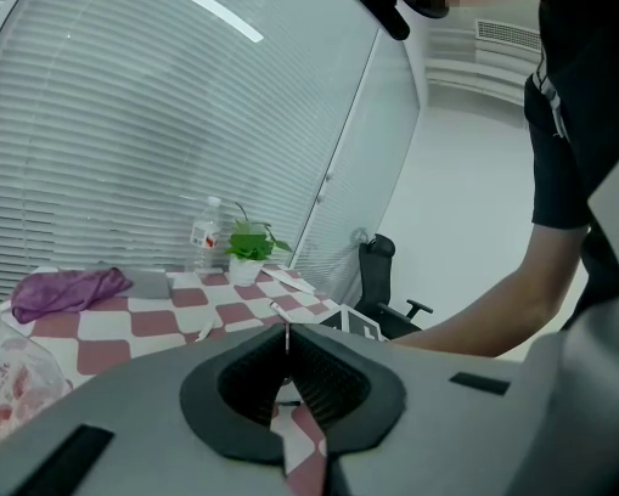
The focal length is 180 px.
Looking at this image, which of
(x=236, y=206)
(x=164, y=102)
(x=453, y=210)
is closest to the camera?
(x=164, y=102)

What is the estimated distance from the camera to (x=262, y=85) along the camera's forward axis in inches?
15.90

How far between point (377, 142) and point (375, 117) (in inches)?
7.03

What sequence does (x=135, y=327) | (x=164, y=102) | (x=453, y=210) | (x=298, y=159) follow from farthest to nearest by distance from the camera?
(x=453, y=210)
(x=298, y=159)
(x=164, y=102)
(x=135, y=327)

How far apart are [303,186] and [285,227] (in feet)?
0.621

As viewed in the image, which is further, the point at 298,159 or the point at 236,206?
the point at 298,159

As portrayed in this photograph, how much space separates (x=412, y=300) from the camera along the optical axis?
1.538m

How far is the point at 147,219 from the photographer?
1.147ft

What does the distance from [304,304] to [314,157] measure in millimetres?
566

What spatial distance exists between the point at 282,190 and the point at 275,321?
455 mm

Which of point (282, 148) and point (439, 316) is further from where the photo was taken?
point (439, 316)

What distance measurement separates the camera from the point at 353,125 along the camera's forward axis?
2.628ft

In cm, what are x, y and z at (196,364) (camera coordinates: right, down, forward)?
(-4.4, 4.8, 5.9)

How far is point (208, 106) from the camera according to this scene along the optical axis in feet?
1.105

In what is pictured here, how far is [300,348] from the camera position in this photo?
9.8 cm

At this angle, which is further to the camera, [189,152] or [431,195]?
[431,195]

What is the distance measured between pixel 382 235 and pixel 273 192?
4.266 ft

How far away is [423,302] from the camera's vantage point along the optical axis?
5.324 ft

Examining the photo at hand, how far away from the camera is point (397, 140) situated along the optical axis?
1321 millimetres

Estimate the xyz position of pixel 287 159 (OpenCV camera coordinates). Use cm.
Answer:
(-7.4, -31.6, 60.6)

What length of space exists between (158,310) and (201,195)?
1.033 feet

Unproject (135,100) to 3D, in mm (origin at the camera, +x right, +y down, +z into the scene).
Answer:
(-358, -309, 210)

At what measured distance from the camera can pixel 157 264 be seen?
0.410m
